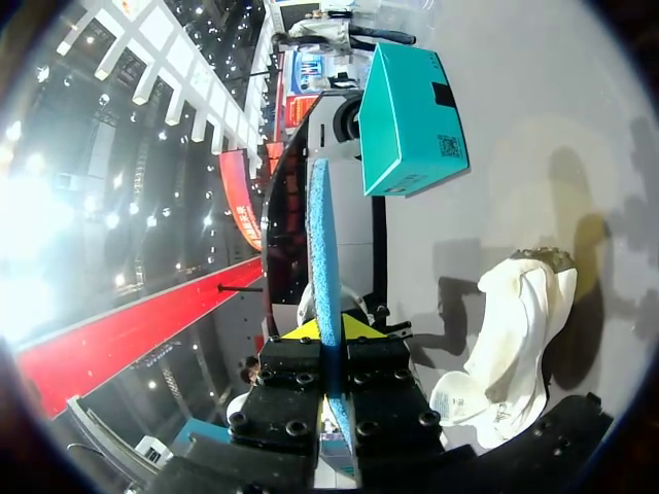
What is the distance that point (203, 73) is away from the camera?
477.0cm

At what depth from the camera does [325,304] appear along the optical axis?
0.09m

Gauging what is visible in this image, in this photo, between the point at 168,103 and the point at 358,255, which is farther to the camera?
the point at 168,103

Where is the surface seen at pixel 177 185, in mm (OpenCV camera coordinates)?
(-4435, -1495, 5014)

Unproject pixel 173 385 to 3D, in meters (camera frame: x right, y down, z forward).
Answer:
(-4.361, 4.068, 3.747)

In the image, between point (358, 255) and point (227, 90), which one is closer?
point (358, 255)

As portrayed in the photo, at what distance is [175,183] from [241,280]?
150.08 inches

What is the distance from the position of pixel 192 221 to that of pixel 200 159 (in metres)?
2.06

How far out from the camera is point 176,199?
500.4cm

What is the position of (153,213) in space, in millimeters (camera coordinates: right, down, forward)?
(-4624, -629, 4262)

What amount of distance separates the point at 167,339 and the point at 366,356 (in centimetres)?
630.2

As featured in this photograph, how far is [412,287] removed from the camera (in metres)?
0.66

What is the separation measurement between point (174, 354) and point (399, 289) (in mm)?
6421

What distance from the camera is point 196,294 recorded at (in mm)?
5347

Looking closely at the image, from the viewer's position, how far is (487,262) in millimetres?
297

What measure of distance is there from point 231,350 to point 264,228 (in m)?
5.76

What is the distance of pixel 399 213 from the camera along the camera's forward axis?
785 mm

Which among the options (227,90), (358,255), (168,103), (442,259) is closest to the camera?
(442,259)

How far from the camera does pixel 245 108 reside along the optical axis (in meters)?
6.82

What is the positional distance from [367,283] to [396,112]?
249.7 centimetres

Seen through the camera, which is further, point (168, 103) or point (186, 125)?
point (186, 125)

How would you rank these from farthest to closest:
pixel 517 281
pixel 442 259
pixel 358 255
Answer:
pixel 358 255
pixel 442 259
pixel 517 281

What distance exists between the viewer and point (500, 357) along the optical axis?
14.6cm
